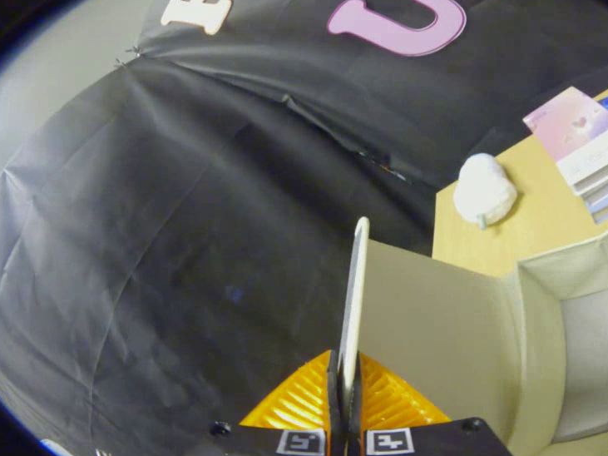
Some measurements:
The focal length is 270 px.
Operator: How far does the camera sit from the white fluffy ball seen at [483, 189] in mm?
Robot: 441 mm
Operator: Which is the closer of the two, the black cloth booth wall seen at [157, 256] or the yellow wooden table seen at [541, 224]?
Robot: The yellow wooden table
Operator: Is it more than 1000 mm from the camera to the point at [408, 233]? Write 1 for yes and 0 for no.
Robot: 0
